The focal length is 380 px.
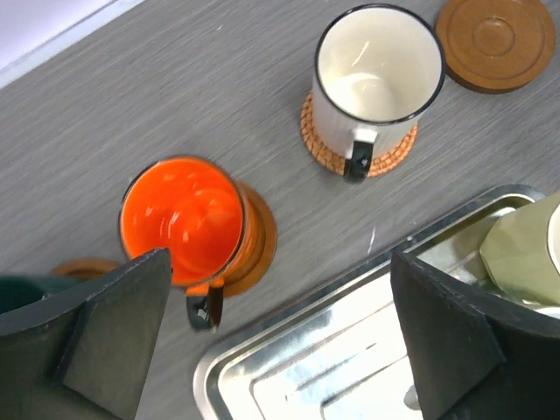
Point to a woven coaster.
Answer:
[390, 158]

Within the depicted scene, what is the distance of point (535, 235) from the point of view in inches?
9.16

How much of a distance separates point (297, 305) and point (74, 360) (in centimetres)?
26.1

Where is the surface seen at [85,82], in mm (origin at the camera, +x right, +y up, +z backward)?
(-193, 126, -376)

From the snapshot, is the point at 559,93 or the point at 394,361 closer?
the point at 394,361

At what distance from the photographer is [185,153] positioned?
1.176ft

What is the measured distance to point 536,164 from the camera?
0.337 m

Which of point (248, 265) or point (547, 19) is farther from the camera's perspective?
point (547, 19)

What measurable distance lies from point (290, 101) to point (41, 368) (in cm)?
32.3

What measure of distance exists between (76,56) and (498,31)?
41.2 cm

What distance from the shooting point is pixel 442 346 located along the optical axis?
100 mm

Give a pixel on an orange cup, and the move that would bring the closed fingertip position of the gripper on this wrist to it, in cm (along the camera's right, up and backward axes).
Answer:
(181, 220), offset (-8.6, 1.0, -18.5)

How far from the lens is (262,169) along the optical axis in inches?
13.86

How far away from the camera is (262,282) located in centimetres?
33.6

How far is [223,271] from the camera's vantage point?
0.249 m

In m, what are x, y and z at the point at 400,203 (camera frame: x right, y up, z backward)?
(0.109, 0.006, -0.340)

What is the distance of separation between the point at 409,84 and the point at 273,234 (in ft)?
0.539

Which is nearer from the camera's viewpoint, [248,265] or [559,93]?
[248,265]

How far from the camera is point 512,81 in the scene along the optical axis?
0.340m

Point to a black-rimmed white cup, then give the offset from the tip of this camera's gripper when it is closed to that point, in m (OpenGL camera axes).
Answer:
(379,73), offset (0.082, 0.132, -0.162)
